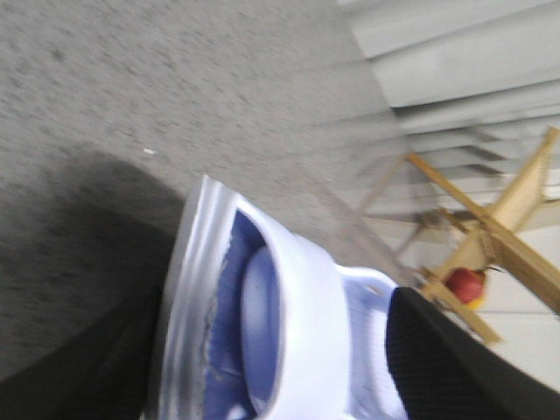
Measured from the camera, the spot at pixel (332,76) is 497 mm away.
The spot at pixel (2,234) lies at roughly 147 mm from the camera.
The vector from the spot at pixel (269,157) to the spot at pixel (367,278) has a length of 171 mm.
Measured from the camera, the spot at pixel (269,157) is 330 mm away.
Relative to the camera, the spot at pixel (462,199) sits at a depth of 821 mm.
